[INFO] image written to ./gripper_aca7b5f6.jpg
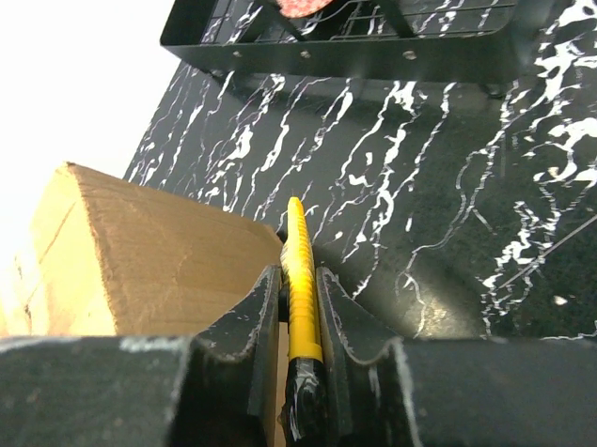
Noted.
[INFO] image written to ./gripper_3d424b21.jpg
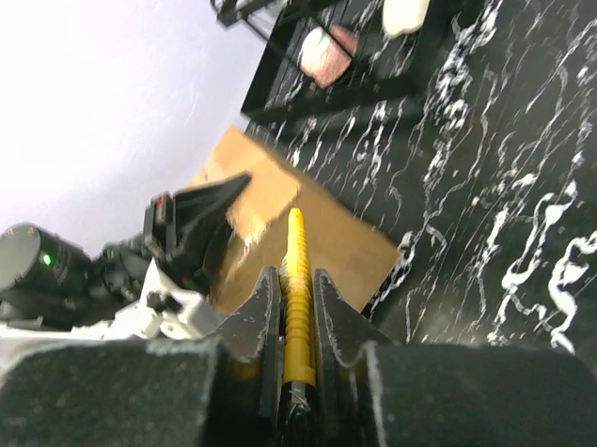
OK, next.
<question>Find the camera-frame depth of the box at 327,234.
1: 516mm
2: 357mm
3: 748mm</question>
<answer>2</answer>
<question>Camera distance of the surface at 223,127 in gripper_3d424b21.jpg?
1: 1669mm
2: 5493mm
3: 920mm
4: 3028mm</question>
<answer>3</answer>
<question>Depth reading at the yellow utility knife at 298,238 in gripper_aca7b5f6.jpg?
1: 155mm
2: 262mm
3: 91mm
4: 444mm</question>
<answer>1</answer>
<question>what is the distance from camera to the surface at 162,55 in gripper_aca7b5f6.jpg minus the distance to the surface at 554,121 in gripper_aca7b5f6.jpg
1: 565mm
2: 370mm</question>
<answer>2</answer>
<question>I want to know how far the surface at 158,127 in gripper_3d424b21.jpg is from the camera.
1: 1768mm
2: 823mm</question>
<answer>2</answer>
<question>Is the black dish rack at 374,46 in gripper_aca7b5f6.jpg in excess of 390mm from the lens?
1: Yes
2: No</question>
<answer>2</answer>
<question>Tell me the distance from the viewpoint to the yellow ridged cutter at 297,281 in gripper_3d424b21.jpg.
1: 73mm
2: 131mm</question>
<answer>2</answer>
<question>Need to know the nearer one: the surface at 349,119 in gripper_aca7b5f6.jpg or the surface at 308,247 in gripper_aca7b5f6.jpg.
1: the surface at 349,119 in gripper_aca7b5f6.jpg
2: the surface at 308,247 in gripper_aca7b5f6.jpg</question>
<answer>2</answer>
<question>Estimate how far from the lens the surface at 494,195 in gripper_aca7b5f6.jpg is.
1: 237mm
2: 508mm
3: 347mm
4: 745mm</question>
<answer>1</answer>
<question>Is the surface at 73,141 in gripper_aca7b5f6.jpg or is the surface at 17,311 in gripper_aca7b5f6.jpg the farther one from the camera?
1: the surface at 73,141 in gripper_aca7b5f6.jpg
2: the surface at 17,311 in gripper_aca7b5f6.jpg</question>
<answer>1</answer>
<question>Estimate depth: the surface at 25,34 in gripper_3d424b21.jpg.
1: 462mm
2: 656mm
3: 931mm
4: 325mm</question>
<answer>2</answer>
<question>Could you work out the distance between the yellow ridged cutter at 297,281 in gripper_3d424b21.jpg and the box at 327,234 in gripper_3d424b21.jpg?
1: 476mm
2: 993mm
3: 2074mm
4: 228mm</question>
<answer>4</answer>
